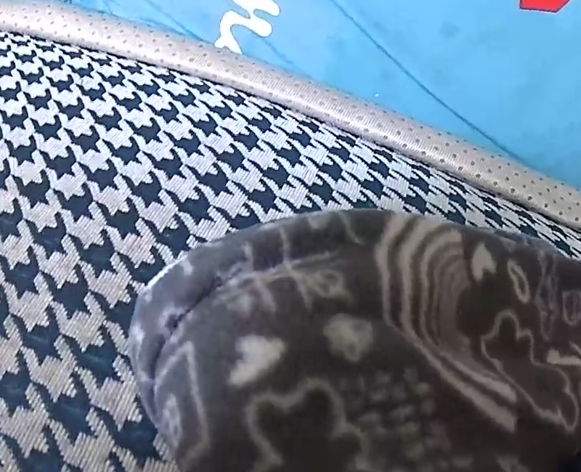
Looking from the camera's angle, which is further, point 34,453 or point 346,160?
point 346,160

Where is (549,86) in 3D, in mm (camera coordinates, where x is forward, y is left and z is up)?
(339, -173, 112)

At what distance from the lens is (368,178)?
0.991ft

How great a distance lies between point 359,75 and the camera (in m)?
0.360

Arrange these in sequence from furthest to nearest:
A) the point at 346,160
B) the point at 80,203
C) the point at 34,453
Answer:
the point at 346,160 > the point at 80,203 > the point at 34,453

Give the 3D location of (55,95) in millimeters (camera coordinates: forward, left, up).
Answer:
(293, 141, 86)

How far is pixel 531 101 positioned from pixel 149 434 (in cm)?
32.0

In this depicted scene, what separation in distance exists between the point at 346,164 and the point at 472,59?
12.7 centimetres

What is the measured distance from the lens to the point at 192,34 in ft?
1.196

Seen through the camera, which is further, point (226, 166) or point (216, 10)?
point (216, 10)

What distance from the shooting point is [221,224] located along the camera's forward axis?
0.800 ft

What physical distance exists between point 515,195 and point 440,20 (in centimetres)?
13.1

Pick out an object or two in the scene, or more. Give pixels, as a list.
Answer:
- grey fleece garment (407,417)

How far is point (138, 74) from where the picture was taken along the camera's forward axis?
0.332m

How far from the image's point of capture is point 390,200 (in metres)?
0.290

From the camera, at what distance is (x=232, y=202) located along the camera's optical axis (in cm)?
25.6

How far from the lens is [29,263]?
8.07 inches

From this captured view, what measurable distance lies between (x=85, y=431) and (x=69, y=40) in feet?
0.959
